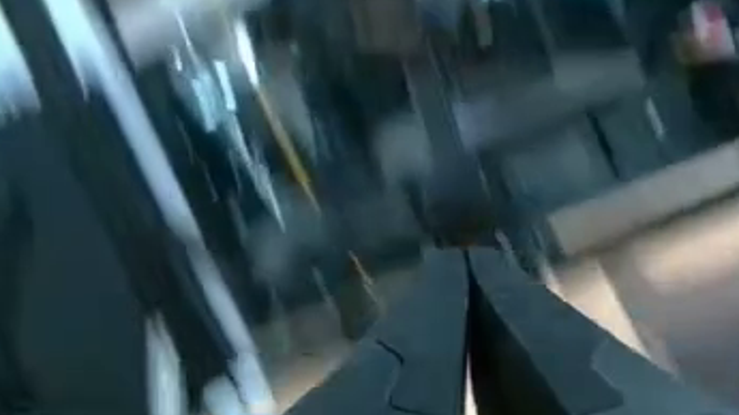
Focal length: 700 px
(1) What depth does the camera see pixel <731, 403> at?
(A) 10.2 in (B) 6.7 in (C) 15.5 in (D) 23.6 in
Solution: C
(2) Are the camera and pixel <3, 242> separated by more than 200 in?
(A) No (B) Yes
Solution: A
(3) At what distance from the camera does pixel <219, 7> appear?
(A) 111.7 in (B) 169.2 in (C) 256.3 in
Solution: A
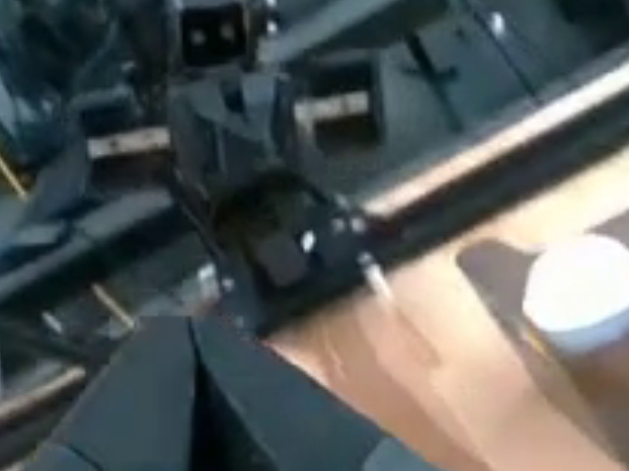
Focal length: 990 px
(4) What depth does the camera see pixel <305, 50> at?
(A) 44.5 in (B) 150.4 in (C) 81.8 in (D) 276.3 in
Solution: A
(5) Are the camera and pixel <47, 375> separated by more than 23 in?
(A) Yes (B) No
Solution: A
(6) At what distance from the camera does pixel <369, 259> appear?
(A) 30.5 in (B) 6.9 in (C) 64.4 in (D) 14.5 in
Solution: A
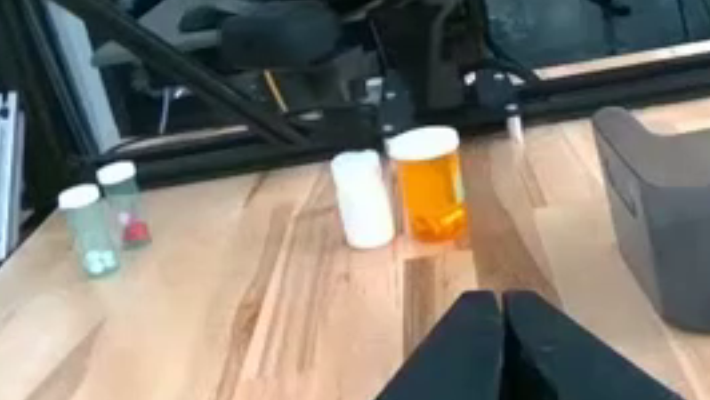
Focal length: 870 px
(7) What depth does the camera see pixel <583, 273> at?
(A) 19.5 in (B) 40.4 in (C) 83.6 in (D) 9.4 in
Solution: A
(8) Are the camera and pixel <628, 97> separated by more than 67 in?
(A) No (B) Yes
Solution: A
(9) At what distance from the camera does pixel <588, 153> appear?
(A) 26.1 in (B) 12.1 in
Solution: A
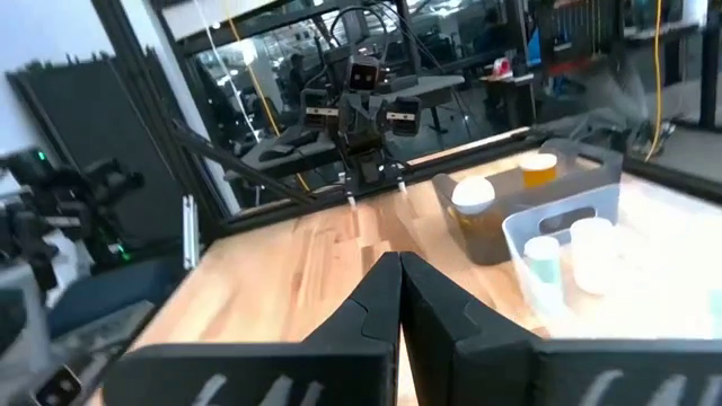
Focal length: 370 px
(10) What depth does the camera see pixel <466, 256> at?
(A) 18.0 in (B) 9.6 in (C) 33.5 in (D) 62.5 in
Solution: A
(11) Are the camera and pixel <410, 128> separated by more than 45 in?
(A) No (B) Yes
Solution: A
(12) At what distance from the camera does pixel <237, 139> appear?
(A) 152.1 in (B) 69.9 in (C) 32.1 in
Solution: A
